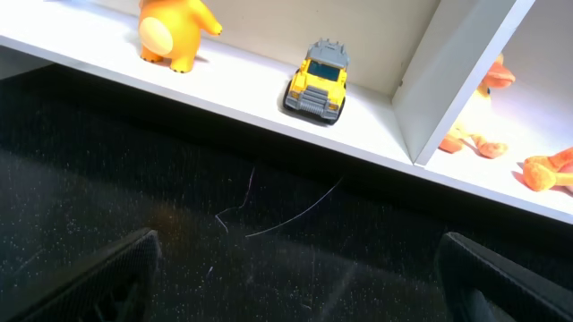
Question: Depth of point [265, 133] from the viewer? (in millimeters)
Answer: 455

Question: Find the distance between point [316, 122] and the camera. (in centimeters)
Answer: 31.8

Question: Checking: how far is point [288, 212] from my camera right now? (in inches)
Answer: 13.0

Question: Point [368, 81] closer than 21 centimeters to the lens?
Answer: nope

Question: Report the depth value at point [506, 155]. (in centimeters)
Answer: 37.5

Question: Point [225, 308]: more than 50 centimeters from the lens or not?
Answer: nope

